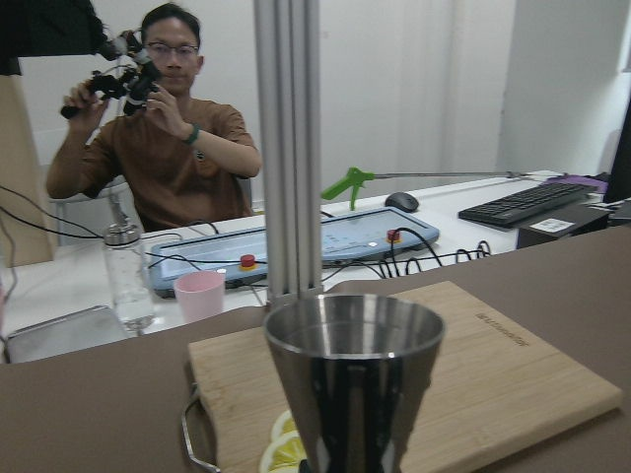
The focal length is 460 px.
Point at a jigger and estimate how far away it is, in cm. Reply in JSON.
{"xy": [353, 389], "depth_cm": 14.1}
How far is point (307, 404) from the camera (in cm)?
15.3
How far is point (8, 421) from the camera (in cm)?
40.3
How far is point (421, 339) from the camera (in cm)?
18.9
